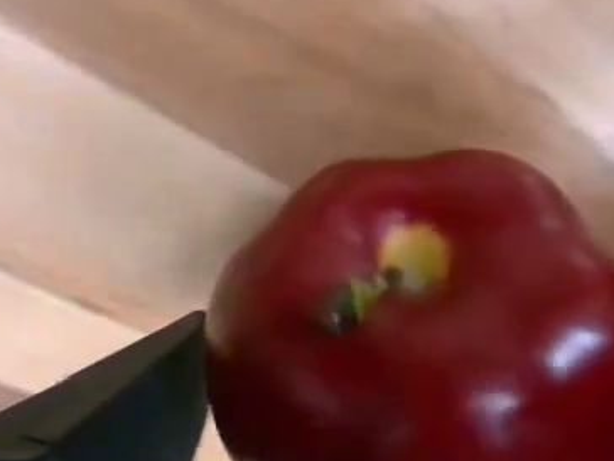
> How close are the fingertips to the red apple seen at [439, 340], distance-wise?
3.8 cm in a straight line.
